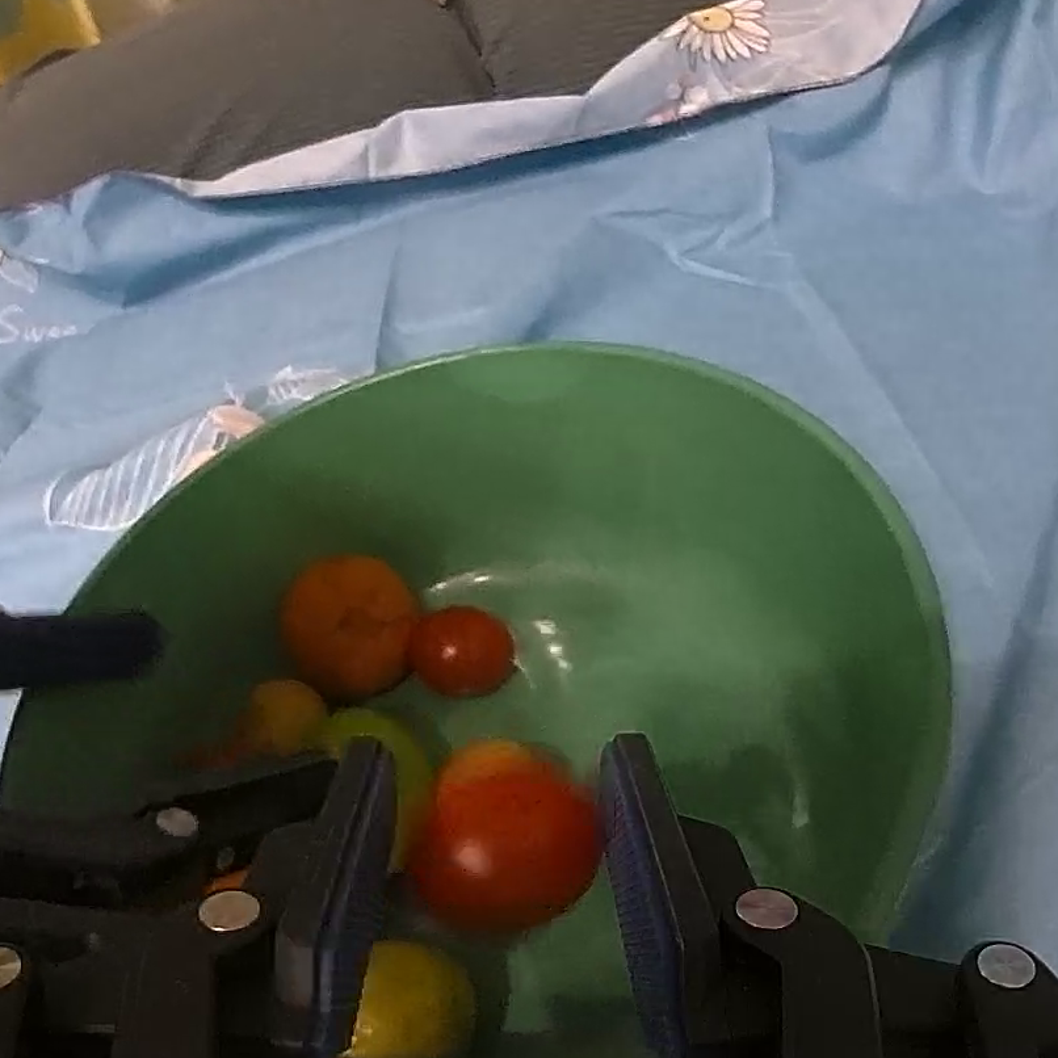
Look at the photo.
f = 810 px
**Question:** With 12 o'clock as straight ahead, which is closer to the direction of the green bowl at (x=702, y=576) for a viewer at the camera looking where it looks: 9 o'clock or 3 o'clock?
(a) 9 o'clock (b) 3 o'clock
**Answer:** (b) 3 o'clock

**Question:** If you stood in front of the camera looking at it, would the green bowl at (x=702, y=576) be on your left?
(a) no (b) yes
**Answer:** (b) yes

